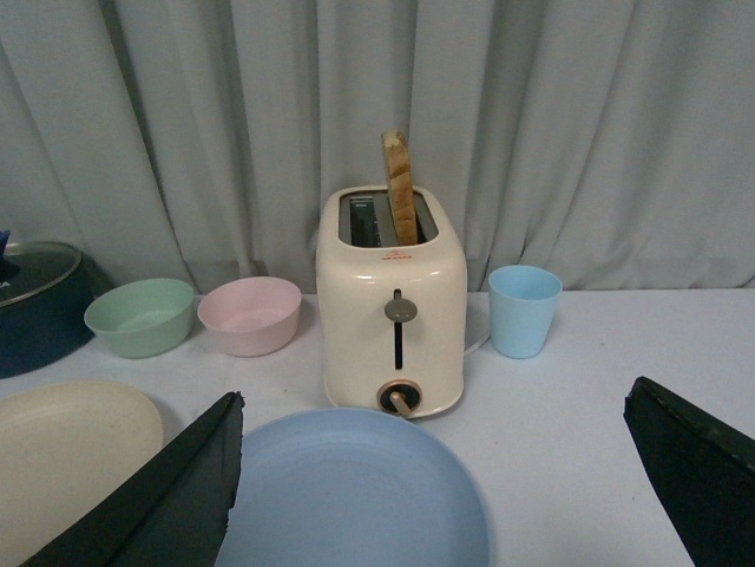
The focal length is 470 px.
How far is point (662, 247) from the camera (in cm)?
59.2
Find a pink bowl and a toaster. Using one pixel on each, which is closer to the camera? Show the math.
Pink bowl: at (250, 315), depth ≈ 58.8 cm
Toaster: at (392, 300), depth ≈ 35.9 cm
Depths: 35.9 < 58.8
Answer: toaster
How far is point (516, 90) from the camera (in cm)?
49.1
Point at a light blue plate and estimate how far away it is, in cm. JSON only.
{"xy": [345, 487], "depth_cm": 37.3}
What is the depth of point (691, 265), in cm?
61.2
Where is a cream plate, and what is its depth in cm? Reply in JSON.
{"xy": [74, 437], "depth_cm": 42.3}
